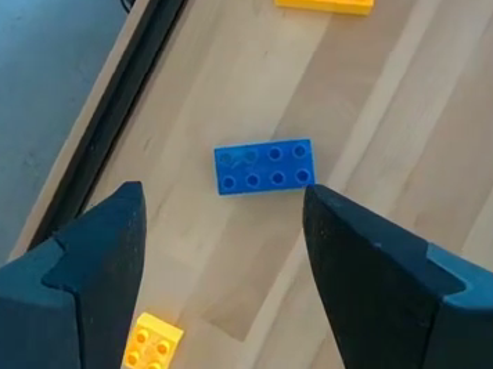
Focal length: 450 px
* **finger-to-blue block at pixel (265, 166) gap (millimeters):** 193
